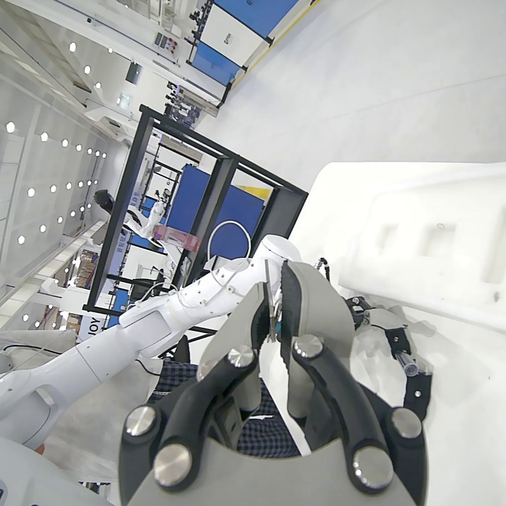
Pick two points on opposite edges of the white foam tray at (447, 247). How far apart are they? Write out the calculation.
Physical size: about 21.1 cm
Endpoints: (431, 311), (468, 165)
Size in pixels = sqrt((468 - 431)^2 + (311 - 165)^2) = 151 px
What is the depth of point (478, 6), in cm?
119.2
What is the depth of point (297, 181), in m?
2.089
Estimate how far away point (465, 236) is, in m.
0.344
